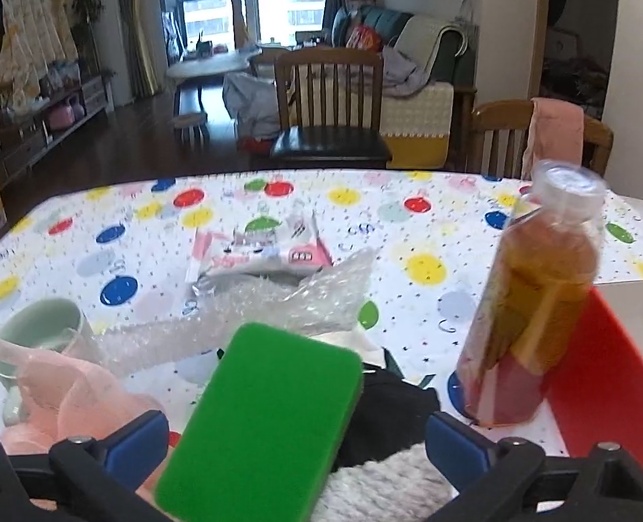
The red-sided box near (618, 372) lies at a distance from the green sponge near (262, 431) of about 21.2 cm.
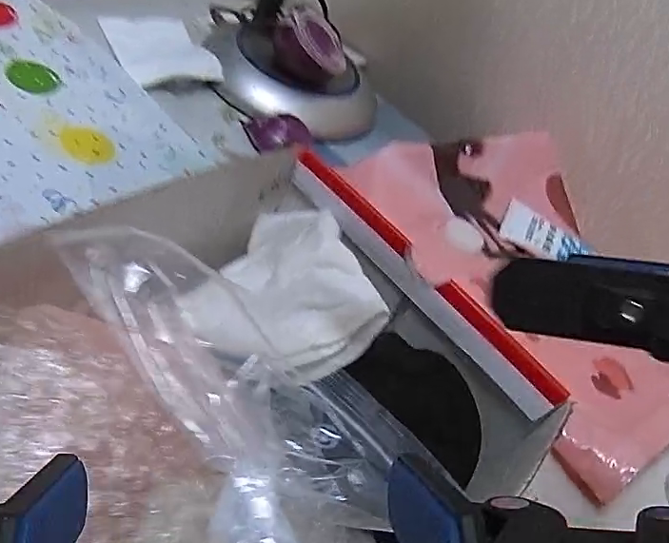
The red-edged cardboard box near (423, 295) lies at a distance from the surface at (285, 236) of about 8.3 cm.
